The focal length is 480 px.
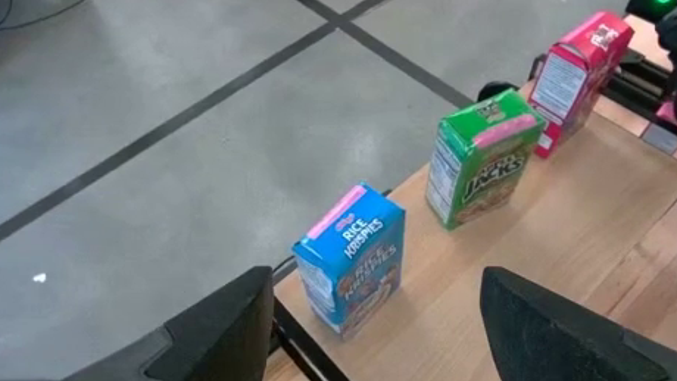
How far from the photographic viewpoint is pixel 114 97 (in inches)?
83.66

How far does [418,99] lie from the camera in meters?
1.992

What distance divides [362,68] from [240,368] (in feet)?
6.960

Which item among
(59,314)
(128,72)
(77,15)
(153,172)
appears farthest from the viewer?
(77,15)

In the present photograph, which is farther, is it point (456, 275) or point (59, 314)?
point (59, 314)

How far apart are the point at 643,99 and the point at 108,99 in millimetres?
2061

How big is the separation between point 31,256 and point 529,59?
213.1 centimetres

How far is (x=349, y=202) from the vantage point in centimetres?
33.2

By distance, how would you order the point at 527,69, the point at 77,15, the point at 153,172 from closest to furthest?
the point at 153,172, the point at 527,69, the point at 77,15

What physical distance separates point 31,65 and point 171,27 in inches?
26.95

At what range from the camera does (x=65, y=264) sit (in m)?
1.647

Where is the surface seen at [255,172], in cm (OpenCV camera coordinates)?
(-31.7, -6.6, 182.4)

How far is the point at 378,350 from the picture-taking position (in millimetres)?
393

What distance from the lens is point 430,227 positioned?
459 millimetres

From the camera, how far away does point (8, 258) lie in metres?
1.675

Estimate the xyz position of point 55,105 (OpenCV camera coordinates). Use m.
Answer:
(-1.259, -0.378, 2.119)

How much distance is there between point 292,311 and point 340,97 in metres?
1.684

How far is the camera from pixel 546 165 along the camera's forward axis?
1.611ft

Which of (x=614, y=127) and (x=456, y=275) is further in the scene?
(x=614, y=127)

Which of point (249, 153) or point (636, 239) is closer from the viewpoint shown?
point (636, 239)

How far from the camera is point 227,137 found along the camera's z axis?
76.37 inches

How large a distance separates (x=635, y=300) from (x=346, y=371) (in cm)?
38.1

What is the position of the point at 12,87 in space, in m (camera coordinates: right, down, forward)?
(-1.512, -0.477, 2.211)
